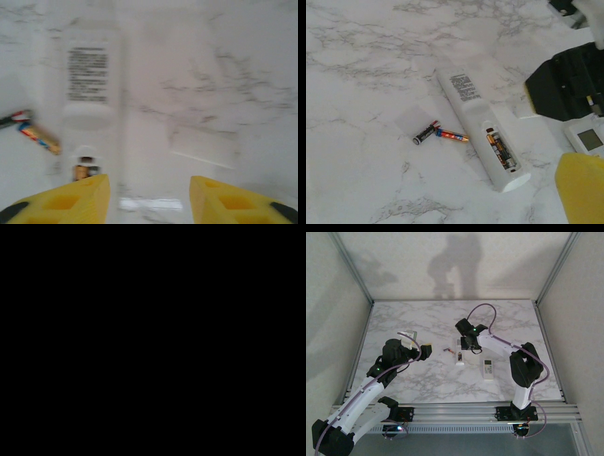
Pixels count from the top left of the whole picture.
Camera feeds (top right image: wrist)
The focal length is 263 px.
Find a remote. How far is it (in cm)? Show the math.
Position in the image: (477, 117)
Endpoints: (450, 69), (516, 188)
Span in the image = √((516 − 450)² + (188 − 69)²) = 136 px
Actual span ≈ 17.6 cm
Distance from the camera = focal length × actual span ÷ span in the image = 263 × 17.6 ÷ 136 = 34.0 cm
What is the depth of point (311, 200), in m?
0.259
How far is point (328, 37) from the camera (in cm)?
38.0
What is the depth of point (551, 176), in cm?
34.9
